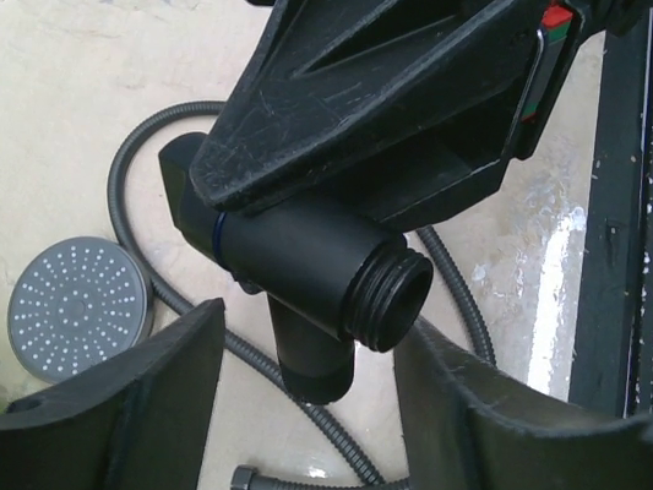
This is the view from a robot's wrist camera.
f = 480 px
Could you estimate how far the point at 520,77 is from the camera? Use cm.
11.1
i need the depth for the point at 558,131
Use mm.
391
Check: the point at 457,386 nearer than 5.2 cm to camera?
No
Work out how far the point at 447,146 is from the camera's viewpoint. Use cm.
13.0
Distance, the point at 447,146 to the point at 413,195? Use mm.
20
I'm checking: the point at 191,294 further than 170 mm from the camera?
Yes
